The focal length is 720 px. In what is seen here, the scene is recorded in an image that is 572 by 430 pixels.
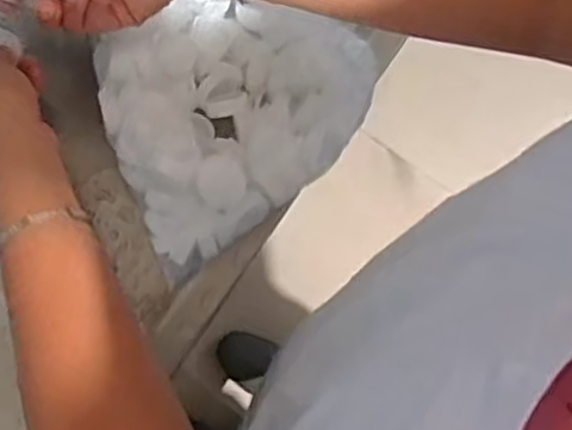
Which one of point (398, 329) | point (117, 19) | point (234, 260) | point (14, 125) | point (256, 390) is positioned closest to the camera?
point (398, 329)

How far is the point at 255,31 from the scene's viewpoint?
524mm

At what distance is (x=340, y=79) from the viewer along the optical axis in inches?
20.06

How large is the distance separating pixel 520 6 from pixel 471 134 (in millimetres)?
1151

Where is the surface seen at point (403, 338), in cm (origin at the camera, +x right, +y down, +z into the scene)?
(4.5, 4.8, 30.2)

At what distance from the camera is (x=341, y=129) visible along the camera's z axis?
0.507m

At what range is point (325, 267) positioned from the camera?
4.828 ft

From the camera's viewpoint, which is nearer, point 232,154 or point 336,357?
point 336,357

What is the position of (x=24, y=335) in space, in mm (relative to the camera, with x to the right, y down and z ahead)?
(-128, 59, 348)

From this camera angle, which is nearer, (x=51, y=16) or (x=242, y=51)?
(x=51, y=16)

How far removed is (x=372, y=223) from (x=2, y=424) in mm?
1121

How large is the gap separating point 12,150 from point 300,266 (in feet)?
3.556

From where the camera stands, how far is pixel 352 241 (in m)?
1.497

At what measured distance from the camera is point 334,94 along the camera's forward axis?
1.668 feet

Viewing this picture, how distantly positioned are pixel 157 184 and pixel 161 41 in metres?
0.104

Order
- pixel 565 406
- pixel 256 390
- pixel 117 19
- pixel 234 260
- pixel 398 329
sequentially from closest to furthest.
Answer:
pixel 565 406, pixel 398 329, pixel 117 19, pixel 234 260, pixel 256 390

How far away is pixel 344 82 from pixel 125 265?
0.199 metres

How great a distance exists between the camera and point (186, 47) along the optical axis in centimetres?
50.1

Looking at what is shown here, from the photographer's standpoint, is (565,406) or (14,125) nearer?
(565,406)

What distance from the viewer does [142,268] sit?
499 mm

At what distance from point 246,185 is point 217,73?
91 mm

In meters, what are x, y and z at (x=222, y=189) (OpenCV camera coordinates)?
(-0.042, -0.016, 0.474)

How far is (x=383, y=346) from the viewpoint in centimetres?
31.3
